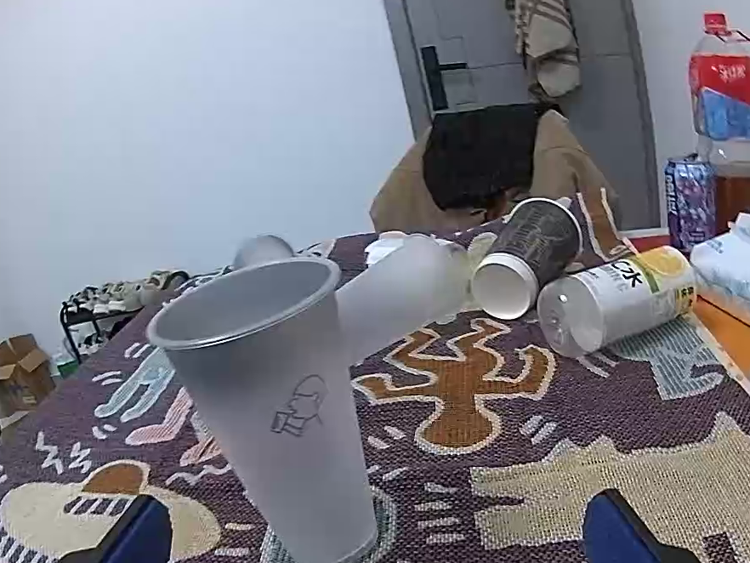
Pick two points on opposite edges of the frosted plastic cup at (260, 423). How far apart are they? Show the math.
Real size ~ 13.4 cm
Edge pixels: (239, 270), (277, 535)
Size in the image = sqrt((277 - 239)**2 + (535 - 270)**2) = 268 px
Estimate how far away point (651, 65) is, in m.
1.459
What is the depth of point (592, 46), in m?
1.526
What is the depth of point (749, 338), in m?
0.362
